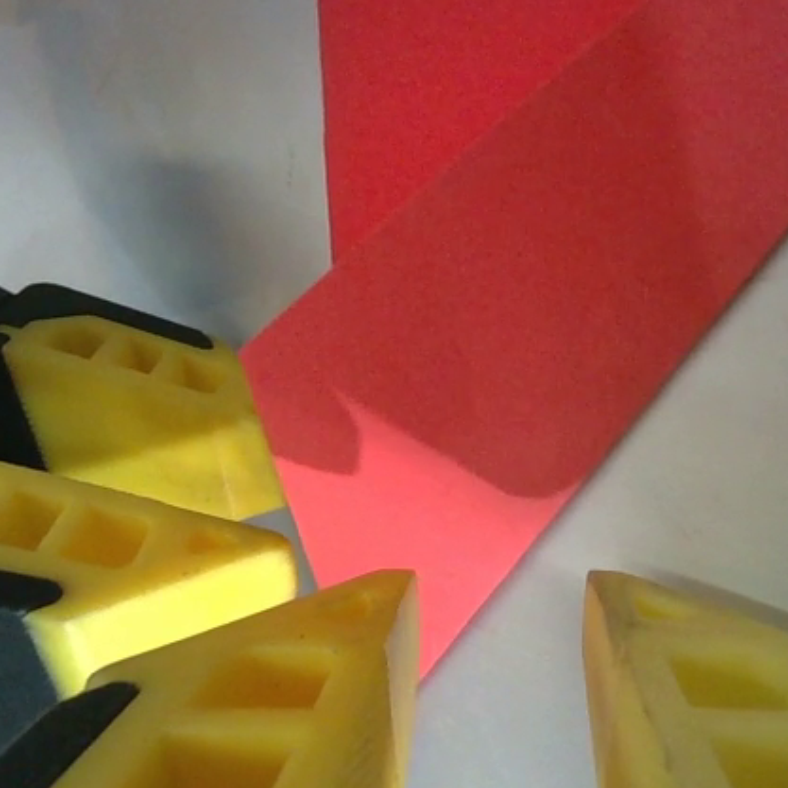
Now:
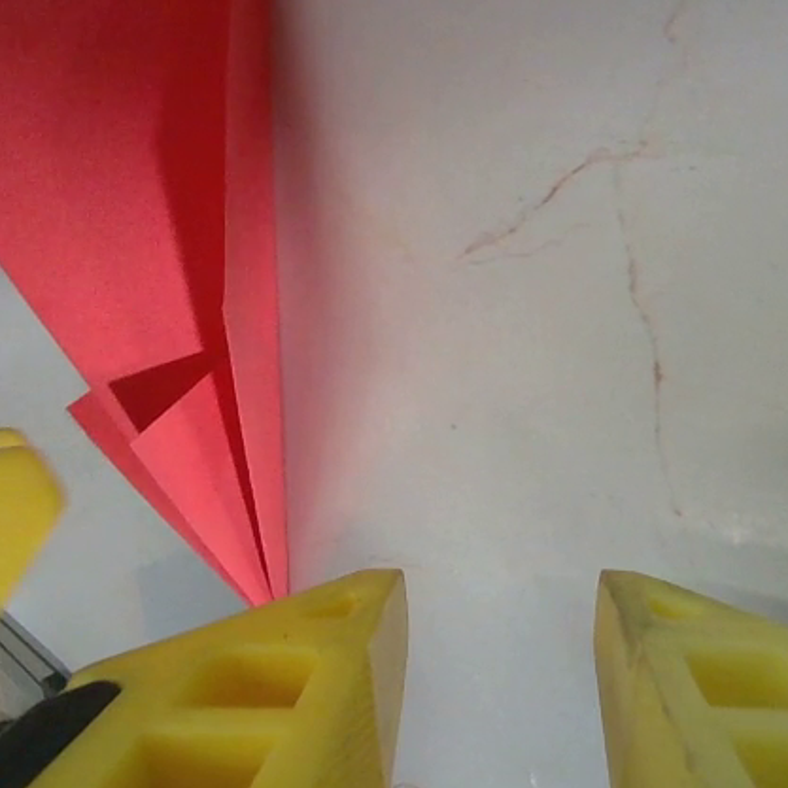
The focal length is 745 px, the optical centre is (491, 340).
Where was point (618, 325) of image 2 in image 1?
out of view
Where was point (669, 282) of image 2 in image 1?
out of view
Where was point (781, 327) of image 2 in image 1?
out of view
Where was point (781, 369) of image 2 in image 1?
out of view
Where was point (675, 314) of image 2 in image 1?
out of view
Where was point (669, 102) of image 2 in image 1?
out of view
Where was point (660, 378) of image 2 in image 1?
out of view
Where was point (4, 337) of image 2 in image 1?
out of view
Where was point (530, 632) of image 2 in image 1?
hidden
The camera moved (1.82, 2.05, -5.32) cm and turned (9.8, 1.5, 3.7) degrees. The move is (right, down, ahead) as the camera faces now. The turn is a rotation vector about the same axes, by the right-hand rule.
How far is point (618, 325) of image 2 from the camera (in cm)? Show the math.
Same point in image 1: out of view, so can't triangulate
Estimated depth ≈ 12.1 cm
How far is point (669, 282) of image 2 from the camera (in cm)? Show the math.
Same point in image 1: out of view, so can't triangulate
Estimated depth ≈ 11.3 cm
